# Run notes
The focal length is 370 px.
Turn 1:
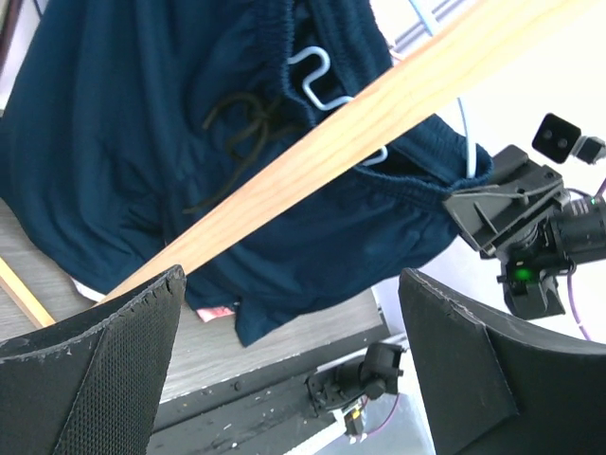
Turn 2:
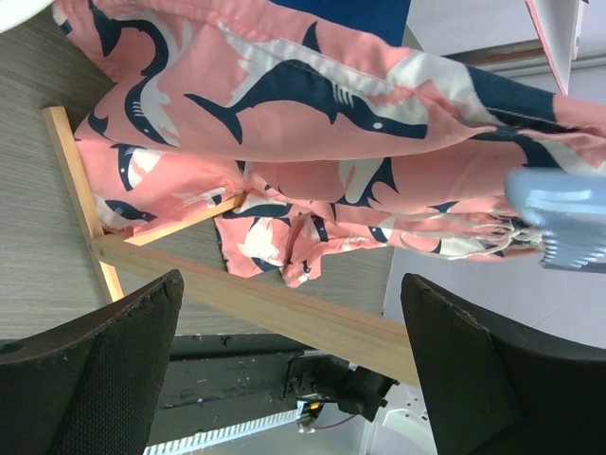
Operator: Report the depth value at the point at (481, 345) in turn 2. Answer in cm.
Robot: approx. 8.5 cm
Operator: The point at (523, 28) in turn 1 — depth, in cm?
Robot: approx. 12.3 cm
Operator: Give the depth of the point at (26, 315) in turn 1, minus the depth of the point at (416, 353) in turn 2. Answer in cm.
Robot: 30.0 cm
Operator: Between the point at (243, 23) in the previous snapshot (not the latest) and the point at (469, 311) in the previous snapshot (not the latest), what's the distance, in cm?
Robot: approx. 25.8 cm
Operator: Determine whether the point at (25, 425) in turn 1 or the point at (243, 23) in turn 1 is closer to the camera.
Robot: the point at (25, 425) in turn 1
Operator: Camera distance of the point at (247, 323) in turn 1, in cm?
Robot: approx. 62.1 cm
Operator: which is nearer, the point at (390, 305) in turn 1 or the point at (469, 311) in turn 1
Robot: the point at (469, 311) in turn 1
